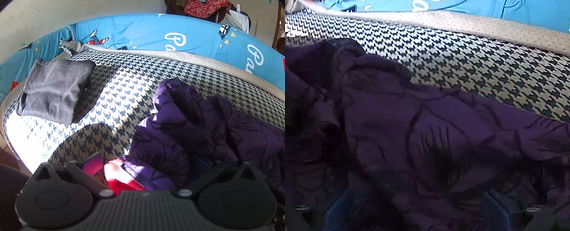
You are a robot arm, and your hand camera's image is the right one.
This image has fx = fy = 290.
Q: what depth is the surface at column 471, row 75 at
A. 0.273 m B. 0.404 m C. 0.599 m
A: B. 0.404 m
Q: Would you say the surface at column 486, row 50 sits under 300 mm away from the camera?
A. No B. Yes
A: A. No
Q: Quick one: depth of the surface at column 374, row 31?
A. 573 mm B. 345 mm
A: A. 573 mm
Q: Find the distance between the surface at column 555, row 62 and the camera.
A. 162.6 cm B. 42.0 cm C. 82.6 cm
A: B. 42.0 cm
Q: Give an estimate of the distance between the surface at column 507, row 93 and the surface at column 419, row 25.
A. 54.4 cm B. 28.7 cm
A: B. 28.7 cm
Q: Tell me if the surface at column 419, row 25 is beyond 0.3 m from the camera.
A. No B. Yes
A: B. Yes
